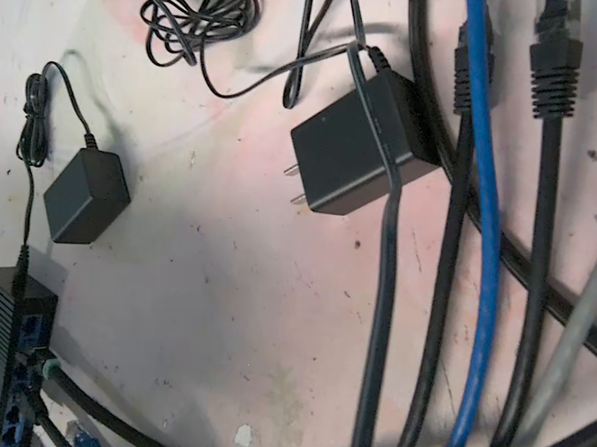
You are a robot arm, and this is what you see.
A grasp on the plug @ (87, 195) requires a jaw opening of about 4.1 cm.
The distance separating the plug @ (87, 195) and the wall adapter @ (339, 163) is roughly 17.8 cm.
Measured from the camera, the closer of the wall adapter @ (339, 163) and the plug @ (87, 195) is the wall adapter.
